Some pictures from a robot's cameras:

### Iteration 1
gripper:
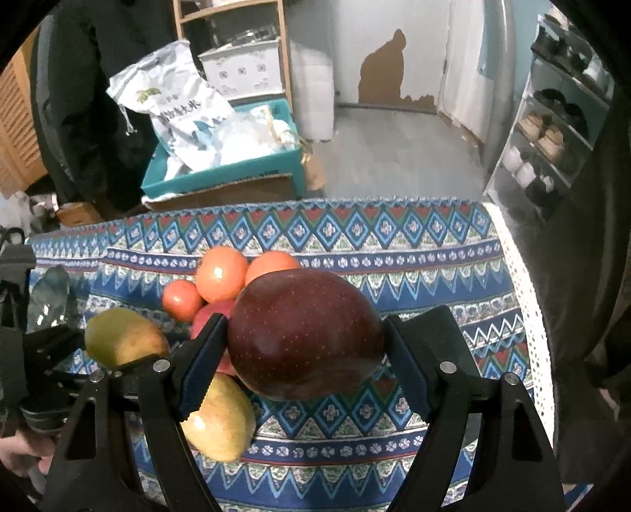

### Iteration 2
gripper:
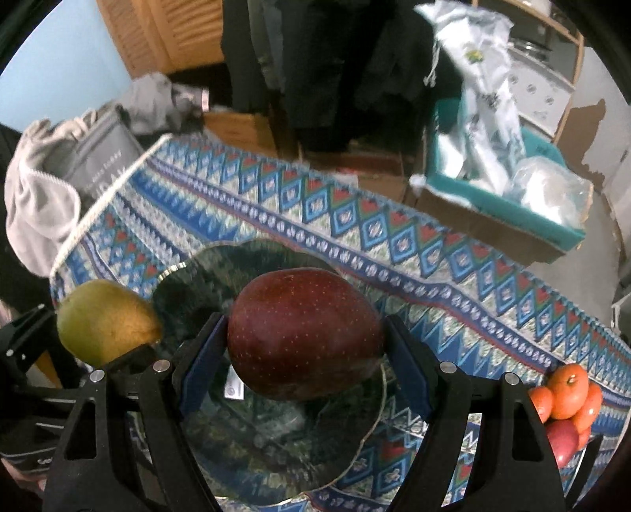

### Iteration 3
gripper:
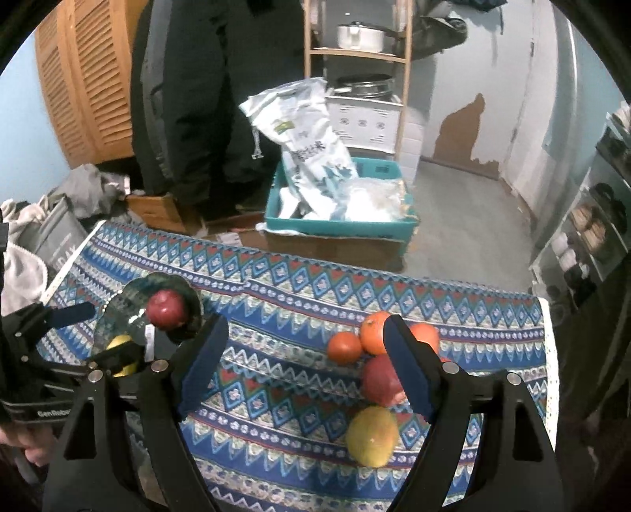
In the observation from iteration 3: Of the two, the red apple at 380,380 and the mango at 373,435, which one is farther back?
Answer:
The red apple
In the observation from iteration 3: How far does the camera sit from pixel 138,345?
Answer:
Approximately 14.7 cm
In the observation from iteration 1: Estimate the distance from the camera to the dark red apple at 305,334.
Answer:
Approximately 8.3 cm
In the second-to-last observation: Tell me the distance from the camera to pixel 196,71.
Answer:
Approximately 65.9 cm
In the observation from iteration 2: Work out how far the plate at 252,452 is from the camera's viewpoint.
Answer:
Approximately 17.0 cm
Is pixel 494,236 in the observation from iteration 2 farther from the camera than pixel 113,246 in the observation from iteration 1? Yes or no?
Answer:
Yes
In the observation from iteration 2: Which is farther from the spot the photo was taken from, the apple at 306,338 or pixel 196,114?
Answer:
Pixel 196,114
